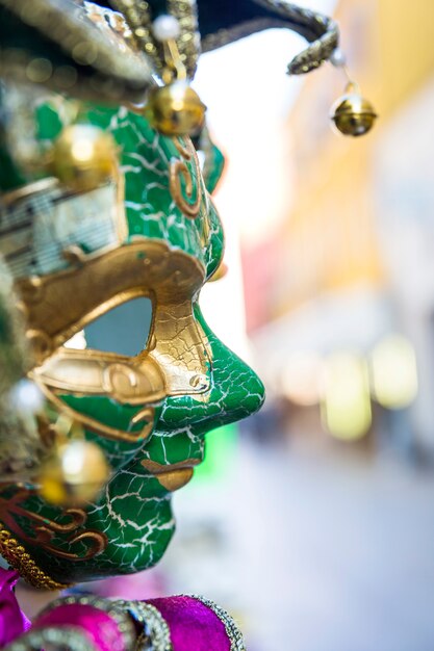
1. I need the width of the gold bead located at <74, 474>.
2.3 cm.
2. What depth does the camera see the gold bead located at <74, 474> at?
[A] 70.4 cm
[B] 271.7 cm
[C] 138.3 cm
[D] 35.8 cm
[D]
